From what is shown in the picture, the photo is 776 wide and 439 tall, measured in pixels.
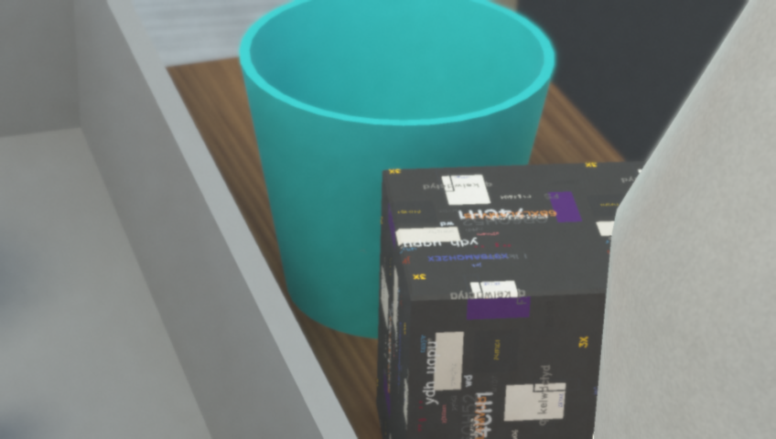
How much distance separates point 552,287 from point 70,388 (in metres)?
0.153

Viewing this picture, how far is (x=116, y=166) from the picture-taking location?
0.656m

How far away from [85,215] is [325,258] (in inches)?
3.92

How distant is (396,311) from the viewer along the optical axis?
1.734 feet

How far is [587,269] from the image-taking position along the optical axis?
0.510m

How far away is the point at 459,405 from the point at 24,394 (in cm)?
13.5

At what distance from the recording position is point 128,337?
609mm

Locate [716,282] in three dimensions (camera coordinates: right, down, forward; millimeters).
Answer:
(43, 8, 280)

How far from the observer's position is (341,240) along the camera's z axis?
0.596m

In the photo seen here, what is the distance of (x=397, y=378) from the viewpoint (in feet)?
1.745

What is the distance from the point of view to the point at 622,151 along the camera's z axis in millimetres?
2543

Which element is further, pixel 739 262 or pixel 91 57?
pixel 91 57

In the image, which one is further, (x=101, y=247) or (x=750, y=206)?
(x=101, y=247)

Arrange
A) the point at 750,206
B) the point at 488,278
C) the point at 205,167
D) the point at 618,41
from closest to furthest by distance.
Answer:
the point at 750,206 < the point at 488,278 < the point at 205,167 < the point at 618,41

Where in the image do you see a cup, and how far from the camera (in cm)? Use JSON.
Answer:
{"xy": [354, 153], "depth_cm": 57.4}

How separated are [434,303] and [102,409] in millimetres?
123

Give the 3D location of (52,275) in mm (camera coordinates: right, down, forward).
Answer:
(-99, 17, 636)

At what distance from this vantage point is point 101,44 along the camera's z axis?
653 mm
